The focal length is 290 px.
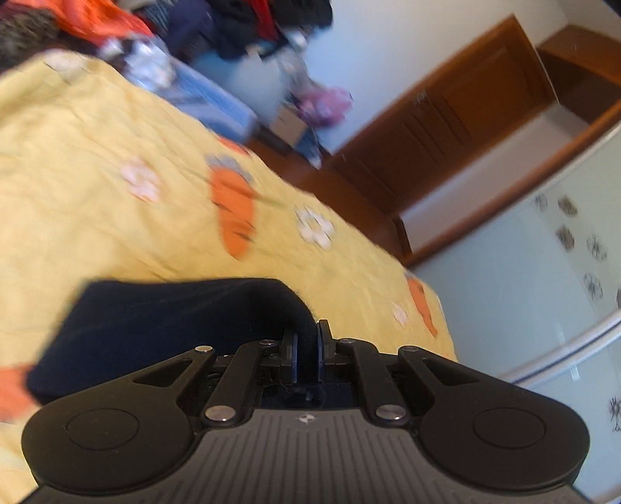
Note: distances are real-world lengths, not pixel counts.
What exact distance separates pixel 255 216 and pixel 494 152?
253.9 cm

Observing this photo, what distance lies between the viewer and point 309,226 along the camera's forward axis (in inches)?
22.22

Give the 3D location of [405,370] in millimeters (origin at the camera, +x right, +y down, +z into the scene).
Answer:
(31, 35, 83)

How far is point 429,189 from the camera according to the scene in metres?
2.408

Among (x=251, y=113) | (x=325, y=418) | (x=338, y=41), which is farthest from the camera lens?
(x=338, y=41)

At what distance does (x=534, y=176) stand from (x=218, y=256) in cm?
150.0

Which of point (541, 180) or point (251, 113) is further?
point (541, 180)

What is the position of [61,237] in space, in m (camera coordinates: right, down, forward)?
(-0.248, -0.022, 0.215)

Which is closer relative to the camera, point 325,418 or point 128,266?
point 325,418

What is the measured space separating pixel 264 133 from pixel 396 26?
1.159 metres

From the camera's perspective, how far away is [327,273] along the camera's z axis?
20.67 inches

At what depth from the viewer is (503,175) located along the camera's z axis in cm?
192.4

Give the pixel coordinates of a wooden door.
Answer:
(458,128)

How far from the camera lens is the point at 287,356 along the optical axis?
99mm

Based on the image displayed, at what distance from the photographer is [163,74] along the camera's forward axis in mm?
454

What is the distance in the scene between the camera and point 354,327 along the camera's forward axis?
48.9 centimetres

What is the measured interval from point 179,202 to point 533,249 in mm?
1381

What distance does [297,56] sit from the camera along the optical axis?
126.8 centimetres
